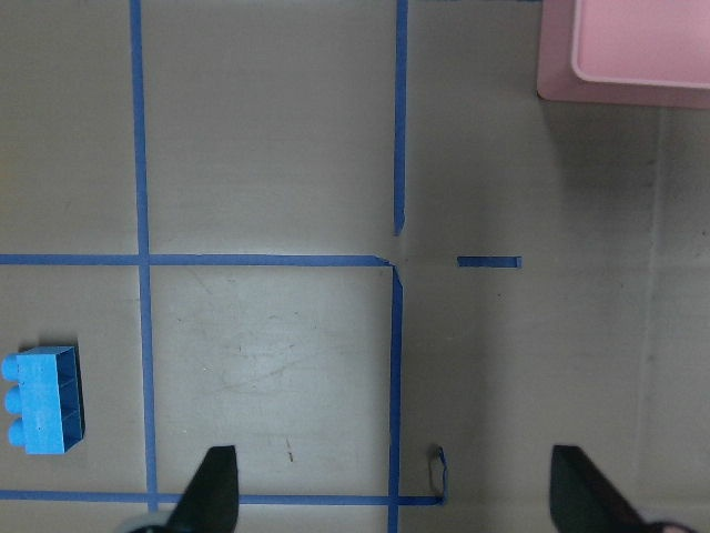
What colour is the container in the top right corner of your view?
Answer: The container is pink.
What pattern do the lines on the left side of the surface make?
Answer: A grid of rectangles
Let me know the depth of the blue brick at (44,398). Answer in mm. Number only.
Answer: 468
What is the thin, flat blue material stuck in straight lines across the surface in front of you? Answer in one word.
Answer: Tape
